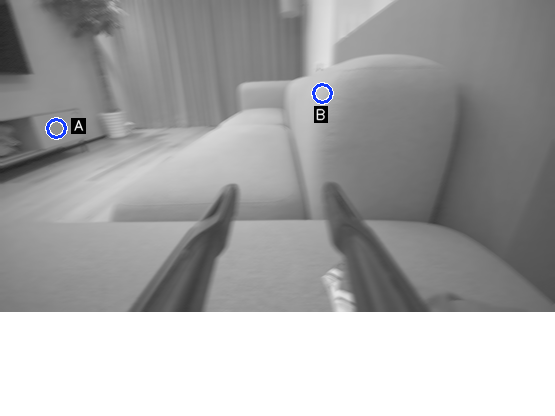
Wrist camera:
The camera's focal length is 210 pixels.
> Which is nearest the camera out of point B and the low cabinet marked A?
Point B
